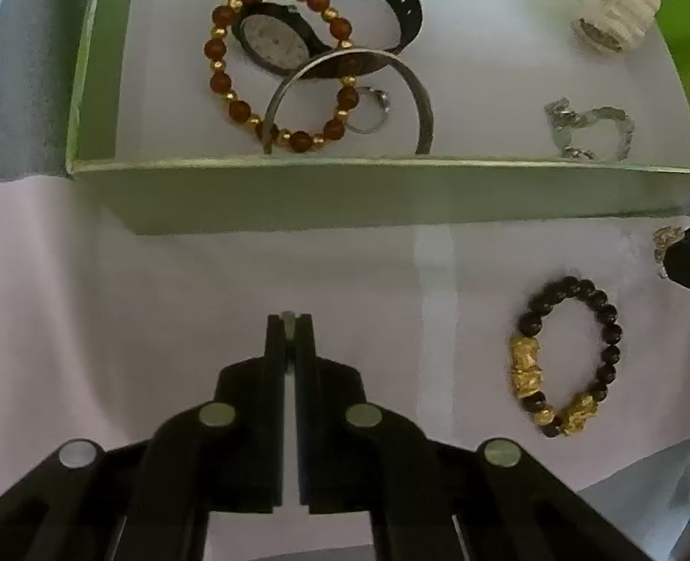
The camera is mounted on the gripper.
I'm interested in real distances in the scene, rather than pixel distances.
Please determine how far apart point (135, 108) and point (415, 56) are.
4.7 in

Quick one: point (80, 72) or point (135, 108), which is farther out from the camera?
point (135, 108)

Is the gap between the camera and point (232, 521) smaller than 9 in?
yes

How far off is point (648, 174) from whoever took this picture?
4.7 in

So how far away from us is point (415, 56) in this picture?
6.9 in

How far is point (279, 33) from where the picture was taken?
5.3 in

